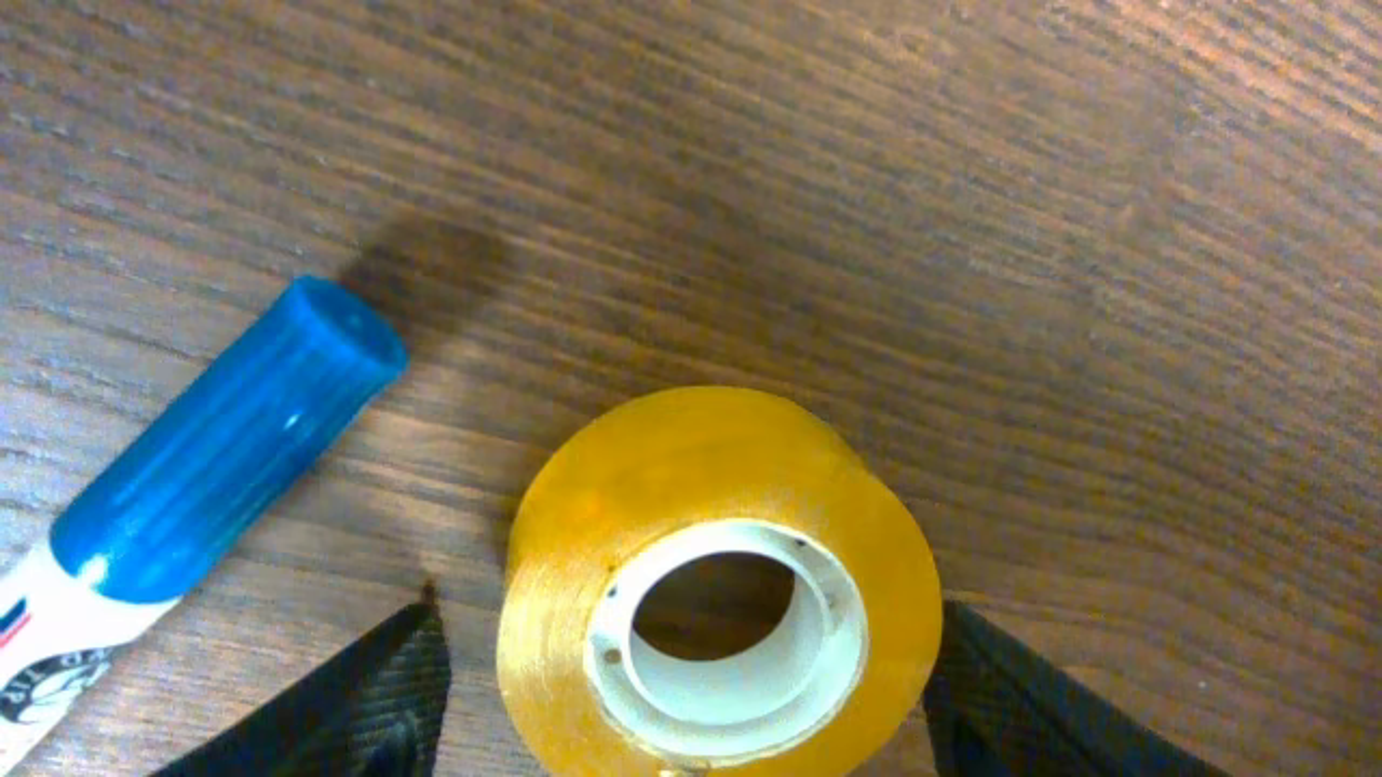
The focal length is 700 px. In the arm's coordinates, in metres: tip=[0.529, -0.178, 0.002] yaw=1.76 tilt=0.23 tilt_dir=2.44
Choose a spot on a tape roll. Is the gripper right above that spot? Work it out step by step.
Tape roll: pixel (707, 471)
Where the gripper would land: (685, 638)
Gap right in the picture ≈ 0.001 m
Gap up in the picture ≈ 0.029 m
Picture right, in the arm's axes = (cos(yaw), sin(yaw)) = (cos(1.76), sin(1.76)) = (-0.188, 0.982)
Picture up, in the arm's axes = (-sin(yaw), cos(yaw)) = (-0.982, -0.188)
Move = gap right · picture right + gap up · picture up = 0.001 · (-0.188, 0.982) + 0.029 · (-0.982, -0.188) = (-0.029, -0.004) m
Target = tip + move = (0.529, -0.178) + (-0.029, -0.004) = (0.500, -0.182) m
Length of the move = √((-0.029)² + (-0.004)²) = 0.029 m
Lined up (within 0.02 m)? 0.029 ≥ 0.02, so no
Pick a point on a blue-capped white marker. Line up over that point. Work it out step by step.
Blue-capped white marker: pixel (141, 536)
Where the gripper would land: (685, 638)
Gap right in the picture ≈ -0.058 m
Gap up in the picture ≈ 0.024 m
Picture right, in the arm's axes = (cos(yaw), sin(yaw)) = (cos(1.76), sin(1.76)) = (-0.188, 0.982)
Picture up, in the arm's axes = (-sin(yaw), cos(yaw)) = (-0.982, -0.188)
Move = gap right · picture right + gap up · picture up = -0.058 · (-0.188, 0.982) + 0.024 · (-0.982, -0.188) = (-0.013, -0.061) m
Target = tip + move = (0.529, -0.178) + (-0.013, -0.061) = (0.516, -0.239) m
Length of the move = √((-0.013)² + (-0.061)²) = 0.062 m
Already lined up (within 0.02 m)? 0.062 ≥ 0.02, so no
